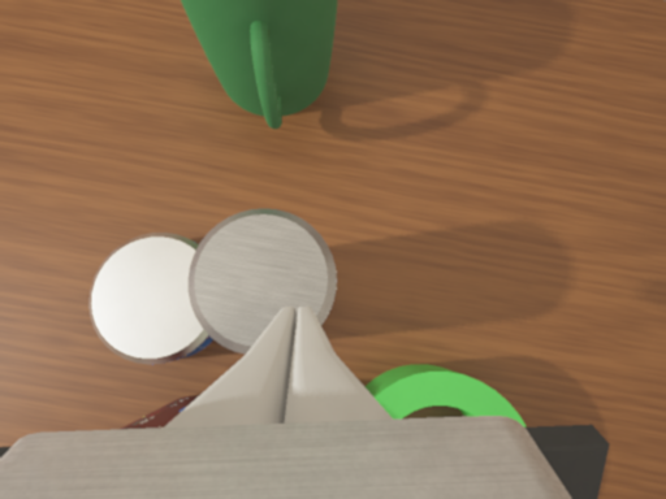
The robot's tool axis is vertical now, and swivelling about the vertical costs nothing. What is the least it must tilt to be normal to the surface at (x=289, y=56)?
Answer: 89°
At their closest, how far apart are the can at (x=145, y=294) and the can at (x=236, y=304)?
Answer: 0.004 meters
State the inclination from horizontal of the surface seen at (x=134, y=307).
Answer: 0°
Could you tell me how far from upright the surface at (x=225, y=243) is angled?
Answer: 90°
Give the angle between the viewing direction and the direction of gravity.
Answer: 11°
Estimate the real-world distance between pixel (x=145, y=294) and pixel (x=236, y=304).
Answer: 0.115 meters
